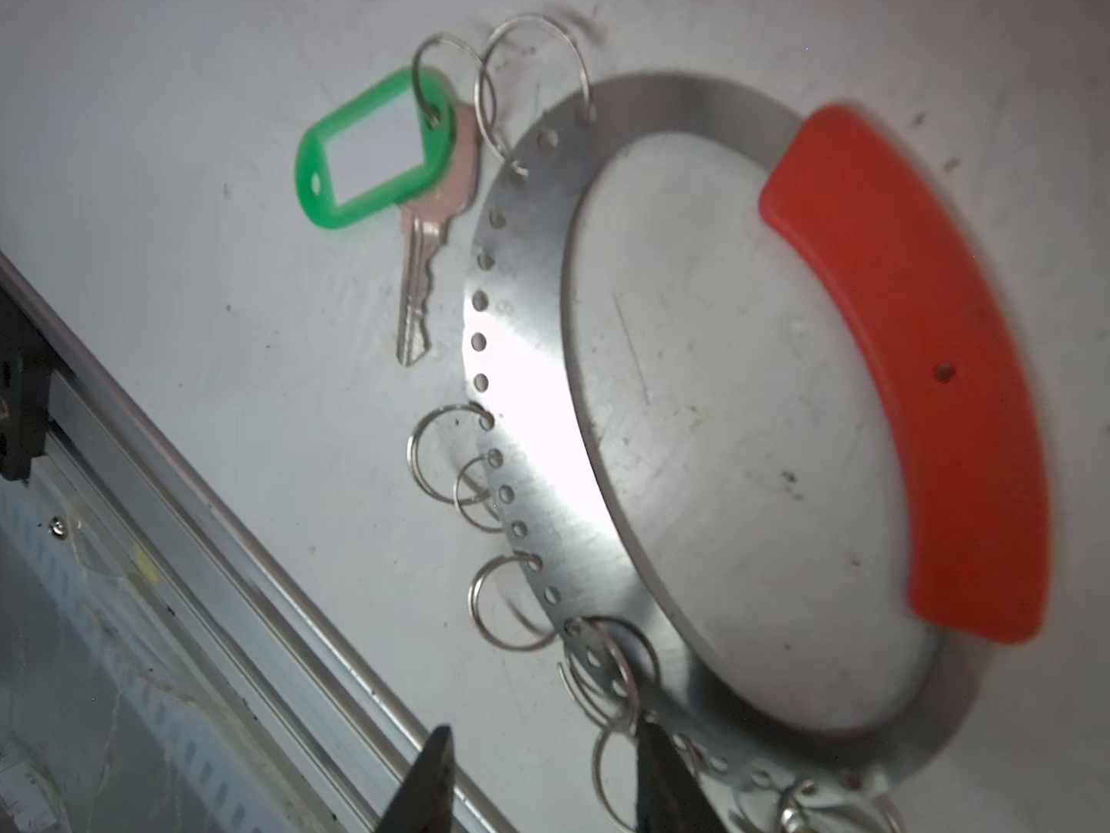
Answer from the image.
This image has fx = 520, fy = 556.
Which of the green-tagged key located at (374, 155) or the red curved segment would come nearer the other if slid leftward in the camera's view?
the red curved segment
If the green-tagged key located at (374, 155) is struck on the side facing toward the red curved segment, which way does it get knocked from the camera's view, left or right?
left
